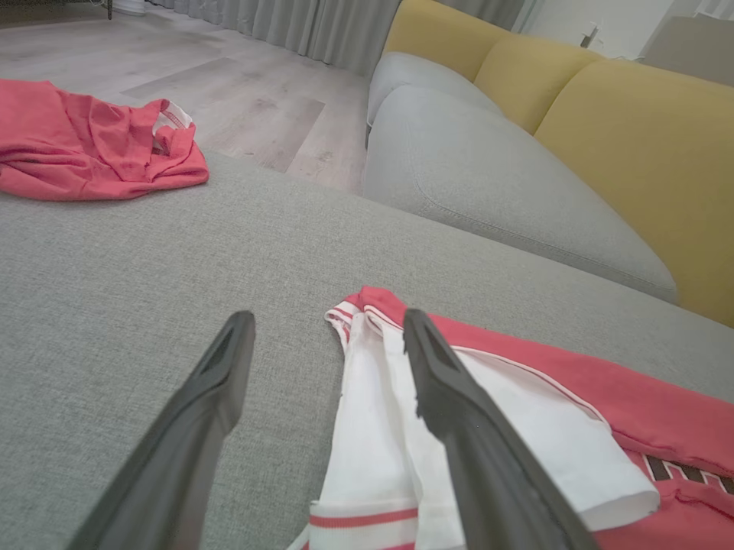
- Which is the more faraway one, the spot at (215, 276) or the spot at (482, 486)?
- the spot at (215, 276)
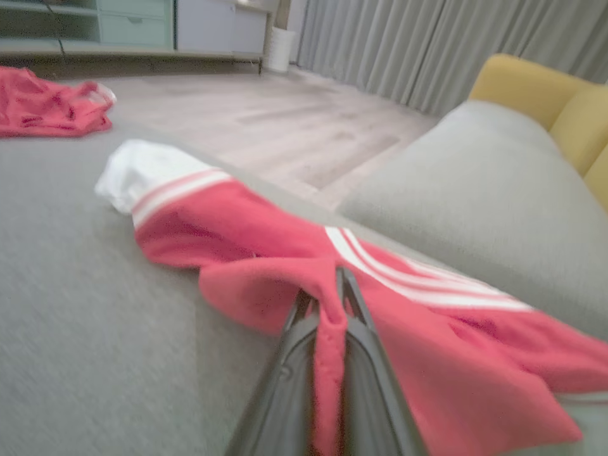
- Which is the more faraway one, the spot at (570, 187) or the spot at (145, 299)?
- the spot at (570, 187)
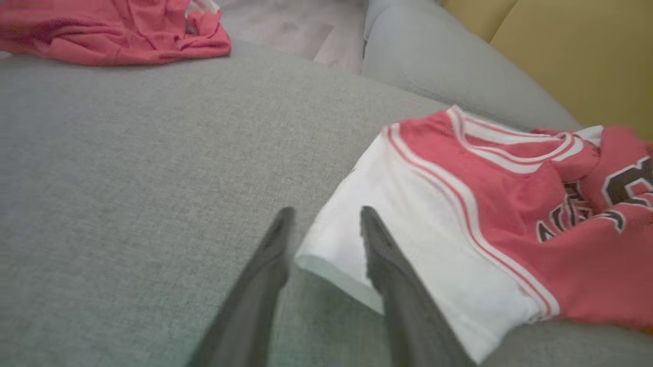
- Which is the more faraway one, the spot at (548, 54) or the spot at (537, 155)?
- the spot at (548, 54)
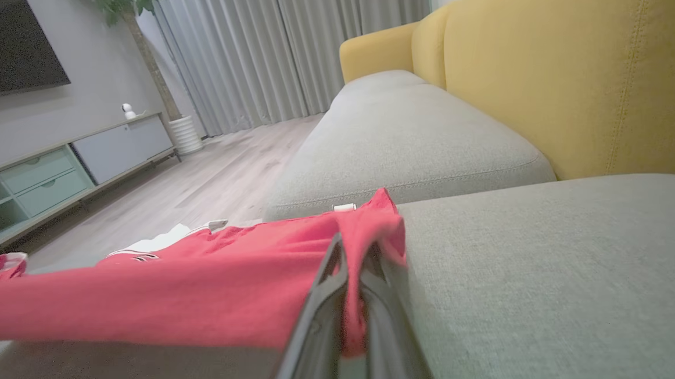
- Which is the more faraway one, the spot at (48, 102) or the spot at (184, 79)?
- the spot at (184, 79)
